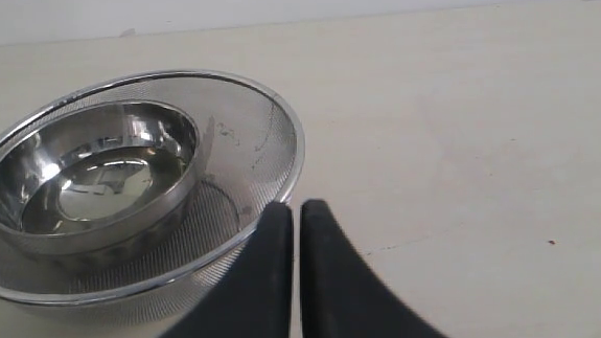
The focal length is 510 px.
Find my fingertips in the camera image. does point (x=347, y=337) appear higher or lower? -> Lower
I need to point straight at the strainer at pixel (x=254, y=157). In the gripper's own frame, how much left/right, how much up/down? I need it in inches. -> Left by 1.2in; down by 4.5in
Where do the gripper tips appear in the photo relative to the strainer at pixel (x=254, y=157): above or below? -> Below
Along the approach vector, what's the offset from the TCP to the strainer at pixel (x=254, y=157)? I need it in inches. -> 10.3in
